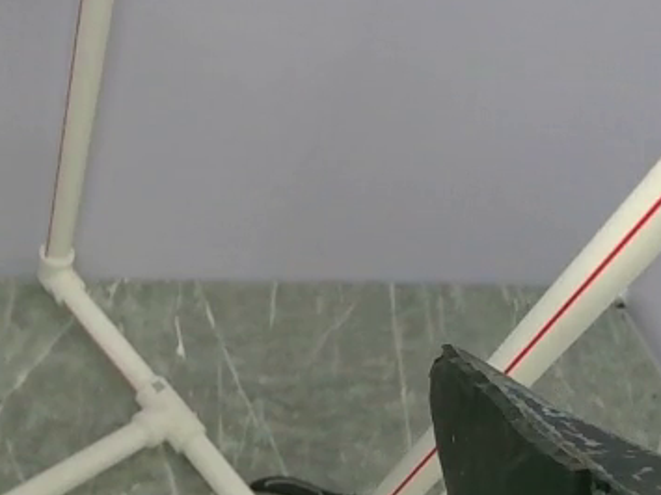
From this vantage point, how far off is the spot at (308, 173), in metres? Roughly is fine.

approximately 0.80 metres

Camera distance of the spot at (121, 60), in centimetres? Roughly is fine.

approximately 64 centimetres

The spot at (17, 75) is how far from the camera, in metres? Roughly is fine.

approximately 0.61 metres

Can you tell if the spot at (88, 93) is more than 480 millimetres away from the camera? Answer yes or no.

yes

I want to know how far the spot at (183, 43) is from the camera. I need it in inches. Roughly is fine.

approximately 25 inches

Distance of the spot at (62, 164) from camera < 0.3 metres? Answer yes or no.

no

